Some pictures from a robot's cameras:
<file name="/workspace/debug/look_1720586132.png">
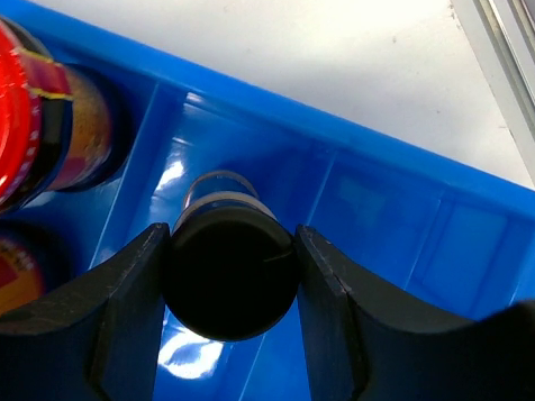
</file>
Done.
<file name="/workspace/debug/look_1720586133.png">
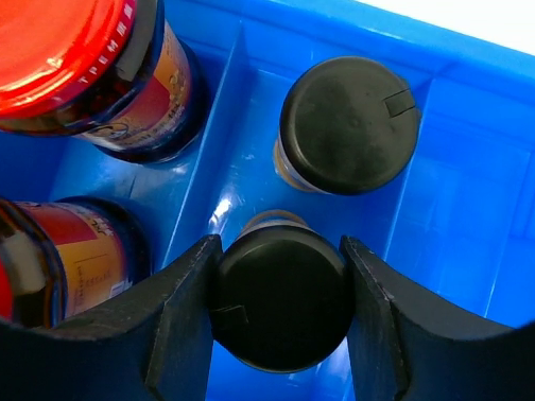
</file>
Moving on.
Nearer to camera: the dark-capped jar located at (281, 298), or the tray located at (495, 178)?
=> dark-capped jar
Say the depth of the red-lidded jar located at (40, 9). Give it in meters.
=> 0.088
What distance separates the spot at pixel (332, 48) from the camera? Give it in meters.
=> 0.165
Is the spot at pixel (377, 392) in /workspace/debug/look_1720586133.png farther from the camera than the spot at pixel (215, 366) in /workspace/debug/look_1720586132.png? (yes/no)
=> no
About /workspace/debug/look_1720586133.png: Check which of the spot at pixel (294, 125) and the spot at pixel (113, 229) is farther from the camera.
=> spot at pixel (113, 229)
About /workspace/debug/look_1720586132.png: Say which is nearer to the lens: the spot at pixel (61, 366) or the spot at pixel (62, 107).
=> spot at pixel (61, 366)
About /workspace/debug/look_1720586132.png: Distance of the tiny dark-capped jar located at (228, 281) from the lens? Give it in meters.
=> 0.123
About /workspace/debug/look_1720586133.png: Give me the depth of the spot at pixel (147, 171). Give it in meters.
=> 0.221
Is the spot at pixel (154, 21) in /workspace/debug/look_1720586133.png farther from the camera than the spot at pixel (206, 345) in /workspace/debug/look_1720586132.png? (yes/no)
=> no
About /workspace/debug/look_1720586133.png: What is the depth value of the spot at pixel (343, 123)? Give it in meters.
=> 0.118
